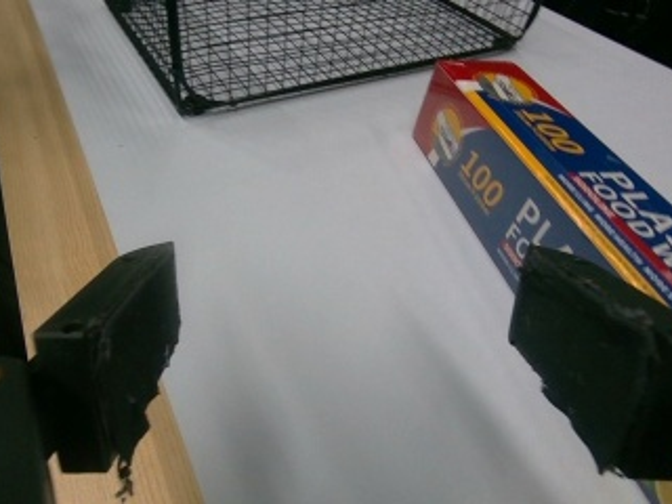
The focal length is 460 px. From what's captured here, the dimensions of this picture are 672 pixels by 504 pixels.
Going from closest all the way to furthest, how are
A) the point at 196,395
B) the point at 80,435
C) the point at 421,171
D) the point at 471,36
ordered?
the point at 80,435 → the point at 196,395 → the point at 421,171 → the point at 471,36

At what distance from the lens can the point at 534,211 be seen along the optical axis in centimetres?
21.4

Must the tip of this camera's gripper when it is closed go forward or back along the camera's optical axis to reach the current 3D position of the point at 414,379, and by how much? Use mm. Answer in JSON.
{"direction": "forward", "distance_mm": 80}

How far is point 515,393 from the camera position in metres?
0.195

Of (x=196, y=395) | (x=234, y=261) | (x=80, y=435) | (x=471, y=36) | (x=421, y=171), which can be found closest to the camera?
(x=80, y=435)

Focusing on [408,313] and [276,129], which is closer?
[408,313]

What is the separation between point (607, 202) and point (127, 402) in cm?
20.1

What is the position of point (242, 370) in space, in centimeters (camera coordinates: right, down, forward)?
(-3.8, 4.8, 18.3)

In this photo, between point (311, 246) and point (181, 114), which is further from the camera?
point (181, 114)

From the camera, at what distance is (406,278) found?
0.229 metres

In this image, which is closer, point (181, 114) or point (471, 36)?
point (181, 114)

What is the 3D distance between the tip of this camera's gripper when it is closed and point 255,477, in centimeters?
8.9

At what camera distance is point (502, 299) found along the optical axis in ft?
0.749

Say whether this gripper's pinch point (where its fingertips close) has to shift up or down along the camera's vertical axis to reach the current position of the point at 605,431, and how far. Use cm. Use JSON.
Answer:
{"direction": "down", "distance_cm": 2.2}

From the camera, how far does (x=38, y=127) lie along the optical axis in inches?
11.56

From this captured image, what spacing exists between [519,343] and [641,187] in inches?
6.27

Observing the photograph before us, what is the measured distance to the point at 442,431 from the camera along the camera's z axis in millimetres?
179

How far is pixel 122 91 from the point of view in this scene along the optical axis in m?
0.303

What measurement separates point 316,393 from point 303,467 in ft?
0.093

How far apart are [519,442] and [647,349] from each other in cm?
12.9

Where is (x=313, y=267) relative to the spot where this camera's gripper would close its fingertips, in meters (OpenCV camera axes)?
(-0.011, 0.001, 0.111)

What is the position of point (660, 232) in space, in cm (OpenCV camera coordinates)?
(13.0, -0.8, 19.3)

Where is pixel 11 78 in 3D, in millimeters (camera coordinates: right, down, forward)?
(-246, -132, 325)

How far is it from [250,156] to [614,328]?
0.767 feet

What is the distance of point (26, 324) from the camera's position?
201 millimetres

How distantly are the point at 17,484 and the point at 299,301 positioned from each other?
0.166 metres

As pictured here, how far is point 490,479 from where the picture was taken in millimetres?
170
